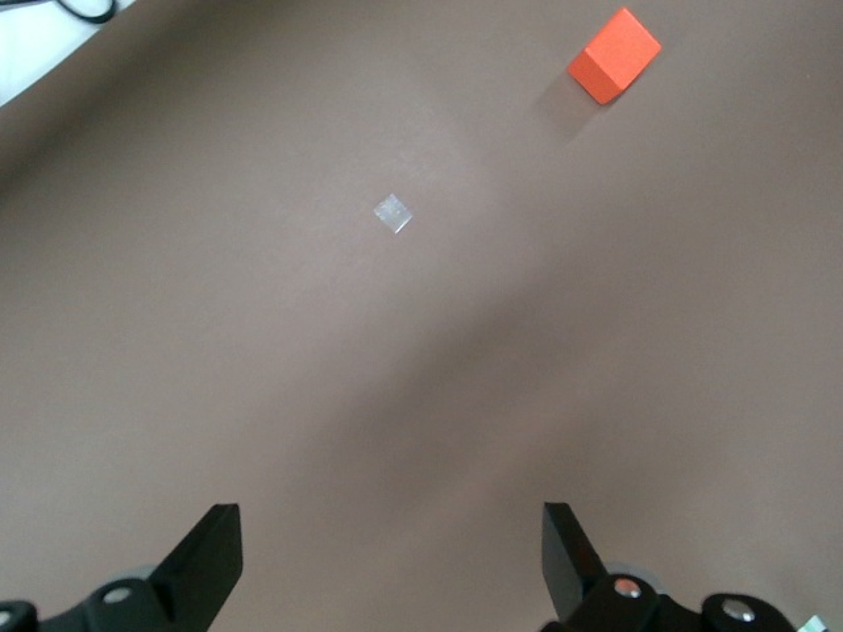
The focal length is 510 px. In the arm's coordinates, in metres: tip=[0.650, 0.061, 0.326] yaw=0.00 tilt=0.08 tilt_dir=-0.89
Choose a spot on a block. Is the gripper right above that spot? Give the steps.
Block: at (619, 53)
Going straight down, the gripper lands at: (397, 333)
Gap right in the picture ≈ 0.198 m
Gap up in the picture ≈ 0.245 m
Picture right, in the arm's axes = (cos(yaw), sin(yaw)) = (cos(0.00), sin(0.00)) = (1.000, 0.000)
Picture up, in the arm's axes = (-sin(yaw), cos(yaw)) = (0.000, 1.000)
Move = gap right * picture right + gap up * picture up = 0.198 * (1.000, 0.000) + 0.245 * (0.000, 1.000) = (0.198, 0.245) m
Target = tip + move = (0.650, 0.061) + (0.198, 0.245) = (0.848, 0.306) m
Distance to move = sqrt(0.198^2 + 0.245^2) = 0.315 m
Lined up (within 0.02 m)? 0.315 >= 0.02, so no
